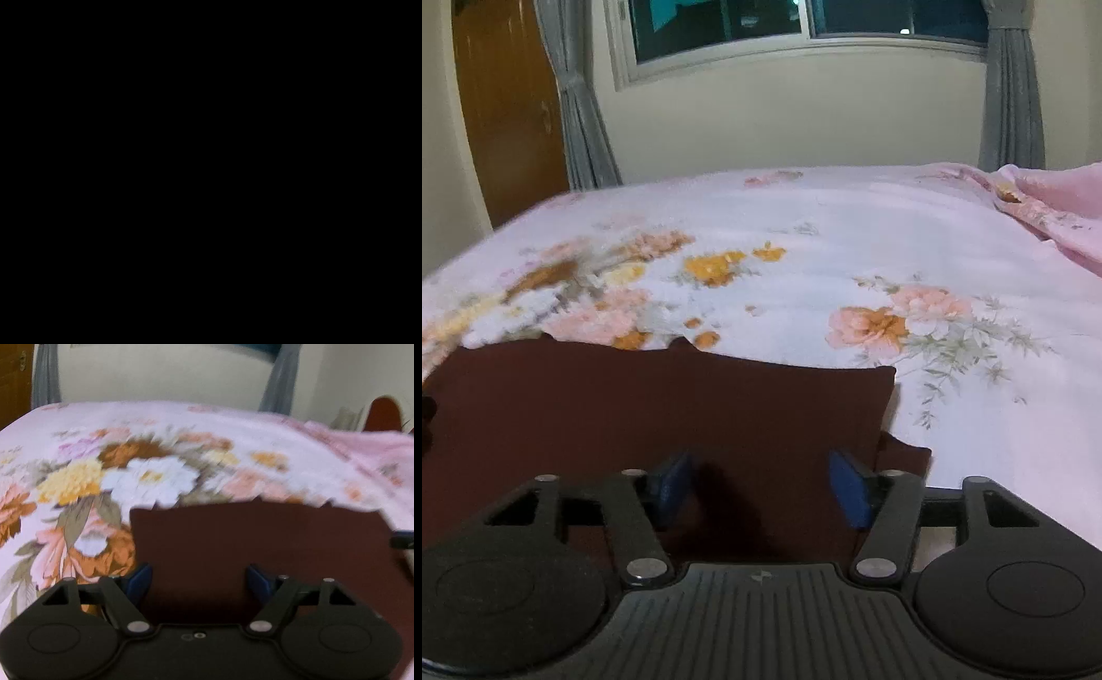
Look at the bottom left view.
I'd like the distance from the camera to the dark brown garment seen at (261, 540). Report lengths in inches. Around 6.8 in.
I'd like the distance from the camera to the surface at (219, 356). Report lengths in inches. Around 49.7 in.
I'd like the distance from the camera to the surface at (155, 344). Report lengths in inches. Around 43.5 in.
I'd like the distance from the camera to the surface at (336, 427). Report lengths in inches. Around 50.2 in.
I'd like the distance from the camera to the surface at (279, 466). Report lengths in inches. Around 15.1 in.
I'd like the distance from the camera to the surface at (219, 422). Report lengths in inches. Around 22.9 in.
